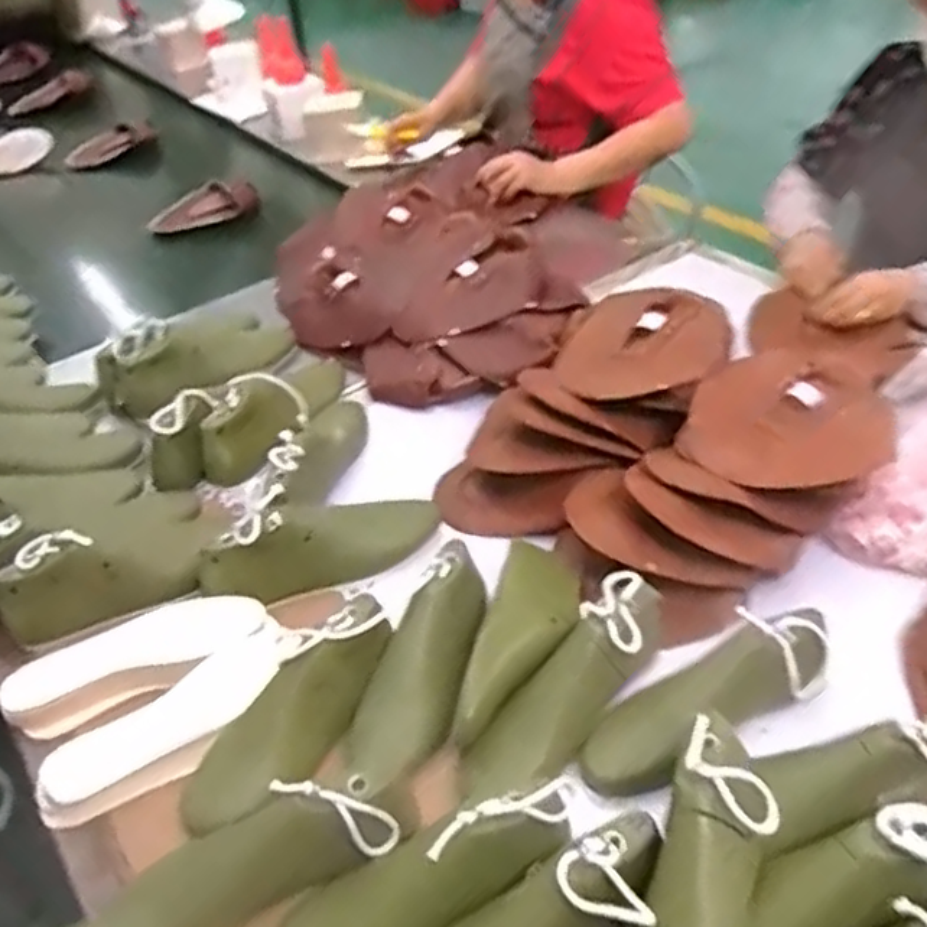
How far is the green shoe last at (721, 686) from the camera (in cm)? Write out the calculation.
Edges: (582, 776), (827, 627)
Real size: about 24.8 cm
Apparent size = sqrt((827 - 582)^2 + (776 - 627)^2) = 287 px
Focal length: about 900 px
Distance = focal length * real size / apparent size = 900 * 24.8 / 287 = 77.8 cm
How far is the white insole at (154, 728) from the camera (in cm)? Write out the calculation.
Edges: (38, 806), (288, 649)
Real size: about 26.7 cm
Apparent size = sqrt((288 - 38)^2 + (806 - 649)^2) = 295 px
Distance = focal length * real size / apparent size = 900 * 26.7 / 295 = 81.5 cm
